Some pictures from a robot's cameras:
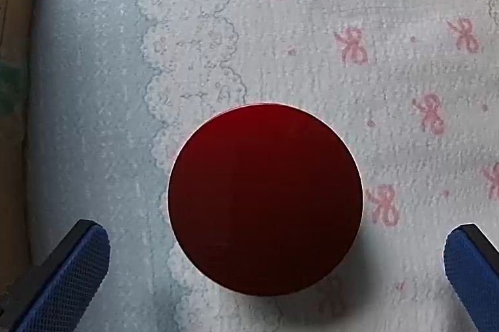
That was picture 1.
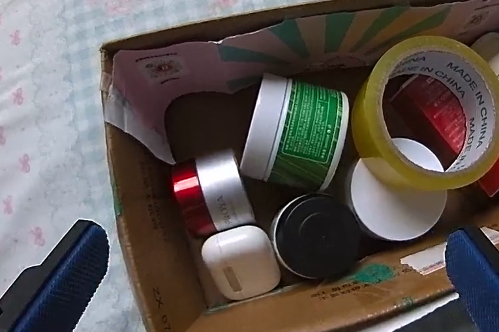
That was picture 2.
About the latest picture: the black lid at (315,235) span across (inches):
2.1
